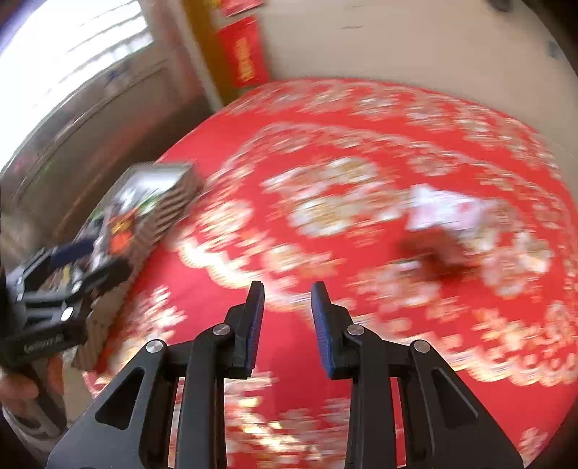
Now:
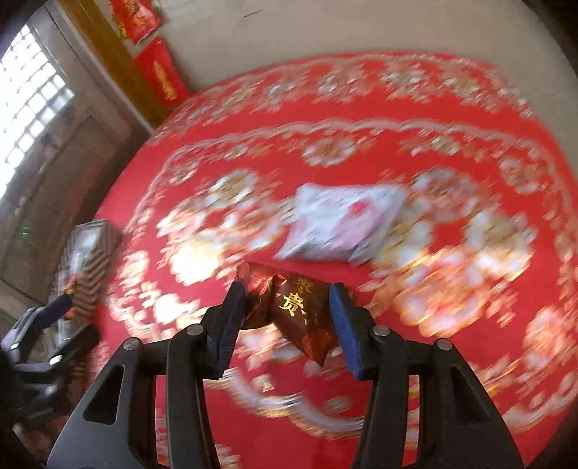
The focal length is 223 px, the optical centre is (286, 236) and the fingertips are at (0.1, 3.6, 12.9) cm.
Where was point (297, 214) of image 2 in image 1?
[418, 202]
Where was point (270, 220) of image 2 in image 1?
[392, 202]
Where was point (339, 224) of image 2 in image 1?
[456, 213]
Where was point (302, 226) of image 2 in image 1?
[427, 210]
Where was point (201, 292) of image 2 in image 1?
[330, 246]
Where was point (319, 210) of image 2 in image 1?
[441, 202]
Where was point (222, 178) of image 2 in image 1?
[338, 160]
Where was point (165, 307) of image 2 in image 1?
[279, 257]
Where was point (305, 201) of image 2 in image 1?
[425, 194]
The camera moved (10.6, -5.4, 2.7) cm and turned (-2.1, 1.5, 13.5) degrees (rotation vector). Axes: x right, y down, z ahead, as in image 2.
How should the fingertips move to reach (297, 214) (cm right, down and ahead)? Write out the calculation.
In image 1: (418, 202)
Lens distortion: too large to triangulate
Estimated depth ≈ 16.8 cm
Right of the camera = (x - centre x) * depth / focal length = (297 - 286) * 16.8 / 223 = 0.8 cm
Down from the camera = (y - centre y) * depth / focal length = (214 - 236) * 16.8 / 223 = -1.7 cm
Offset = (right, down, depth) - fingertips = (0.8, -1.7, 16.8) - (0.1, 3.6, 12.9) = (0.7, -5.3, 3.9) cm
Is that point where the fingertips would close? no
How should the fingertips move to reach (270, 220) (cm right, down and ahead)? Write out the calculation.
In image 1: (392, 202)
Lens distortion: too large to triangulate
Estimated depth ≈ 18.3 cm
Right of the camera = (x - centre x) * depth / focal length = (270 - 286) * 18.3 / 223 = -1.3 cm
Down from the camera = (y - centre y) * depth / focal length = (220 - 236) * 18.3 / 223 = -1.3 cm
Offset = (right, down, depth) - fingertips = (-1.3, -1.3, 18.3) - (0.1, 3.6, 12.9) = (-1.4, -4.9, 5.4) cm
Is that point where the fingertips would close? no
